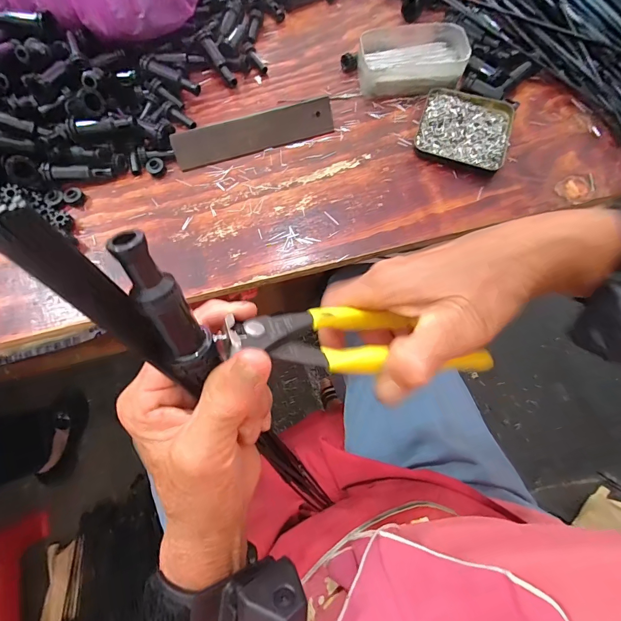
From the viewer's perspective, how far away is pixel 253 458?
0.728ft

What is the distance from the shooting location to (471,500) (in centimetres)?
37.2

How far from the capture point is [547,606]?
0.17 metres

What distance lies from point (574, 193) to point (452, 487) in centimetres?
33.4

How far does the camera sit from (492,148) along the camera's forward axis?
0.38 metres

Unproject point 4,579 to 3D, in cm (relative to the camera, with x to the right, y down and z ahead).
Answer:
(-66.1, 58.1, 77.6)

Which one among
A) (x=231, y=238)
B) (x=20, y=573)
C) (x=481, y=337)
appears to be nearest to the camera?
(x=481, y=337)

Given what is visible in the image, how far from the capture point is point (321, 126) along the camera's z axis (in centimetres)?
40.1

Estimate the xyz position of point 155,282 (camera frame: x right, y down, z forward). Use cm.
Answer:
(-6.0, -1.1, 14.0)

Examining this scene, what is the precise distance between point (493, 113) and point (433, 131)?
2.85 inches

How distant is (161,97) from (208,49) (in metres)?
0.08

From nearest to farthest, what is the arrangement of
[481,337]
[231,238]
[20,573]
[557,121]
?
[481,337] < [231,238] < [557,121] < [20,573]

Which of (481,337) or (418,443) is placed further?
(418,443)

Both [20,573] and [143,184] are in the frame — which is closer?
[143,184]

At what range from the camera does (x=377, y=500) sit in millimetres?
395

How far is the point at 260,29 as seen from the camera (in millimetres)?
458

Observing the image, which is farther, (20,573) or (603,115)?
(20,573)

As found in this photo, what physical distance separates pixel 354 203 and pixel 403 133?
107 millimetres

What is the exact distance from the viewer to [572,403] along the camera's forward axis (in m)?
0.97

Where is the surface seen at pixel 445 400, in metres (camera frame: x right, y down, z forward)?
(0.157, 0.105, 0.418)

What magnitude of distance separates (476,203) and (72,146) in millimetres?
421

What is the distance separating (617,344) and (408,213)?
0.799 feet

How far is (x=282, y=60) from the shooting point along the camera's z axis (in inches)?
17.42
